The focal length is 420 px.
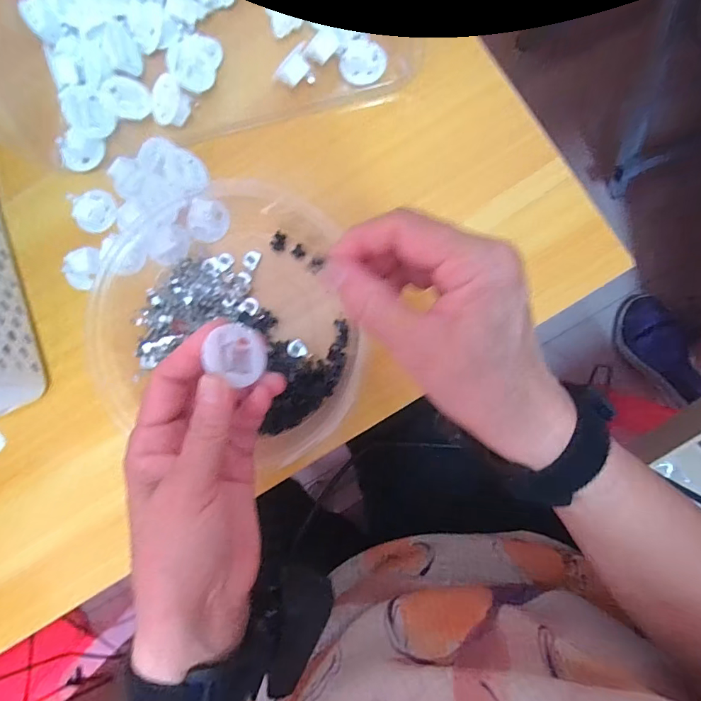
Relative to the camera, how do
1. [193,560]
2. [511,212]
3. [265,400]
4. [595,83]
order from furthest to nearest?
[595,83]
[511,212]
[265,400]
[193,560]

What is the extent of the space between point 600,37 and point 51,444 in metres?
0.959

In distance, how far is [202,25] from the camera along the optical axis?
1.058 feet

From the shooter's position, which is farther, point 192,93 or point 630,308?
point 630,308

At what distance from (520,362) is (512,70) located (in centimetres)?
88.4

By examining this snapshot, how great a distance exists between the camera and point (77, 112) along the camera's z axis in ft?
0.991

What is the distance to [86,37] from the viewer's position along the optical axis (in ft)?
1.022

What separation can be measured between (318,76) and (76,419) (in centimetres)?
32.6

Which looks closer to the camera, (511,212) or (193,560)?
(193,560)

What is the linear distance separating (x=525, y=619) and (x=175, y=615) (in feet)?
0.637

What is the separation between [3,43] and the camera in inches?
12.80

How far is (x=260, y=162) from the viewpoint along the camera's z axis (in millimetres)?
319

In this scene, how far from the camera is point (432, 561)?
1.059 feet

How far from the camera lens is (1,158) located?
333mm

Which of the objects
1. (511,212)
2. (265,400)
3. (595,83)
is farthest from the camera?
(595,83)

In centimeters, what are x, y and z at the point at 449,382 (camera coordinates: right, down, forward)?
(4.3, 1.4, 18.4)

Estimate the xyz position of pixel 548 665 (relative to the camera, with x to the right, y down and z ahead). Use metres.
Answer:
(0.111, 0.176, 0.234)

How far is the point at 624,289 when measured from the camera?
30.58 inches

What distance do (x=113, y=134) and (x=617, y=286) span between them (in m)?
0.822

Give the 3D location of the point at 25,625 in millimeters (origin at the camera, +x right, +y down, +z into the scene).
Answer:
(-242, 205, 313)

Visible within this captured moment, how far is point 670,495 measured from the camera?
0.209m

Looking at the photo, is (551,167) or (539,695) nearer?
(539,695)

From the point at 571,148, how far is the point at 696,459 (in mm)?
610
